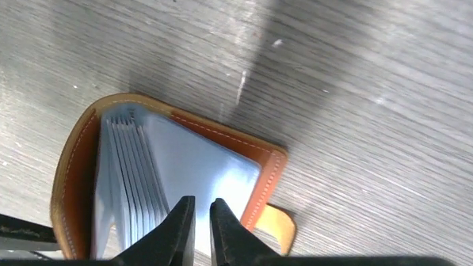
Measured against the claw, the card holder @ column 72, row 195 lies left.
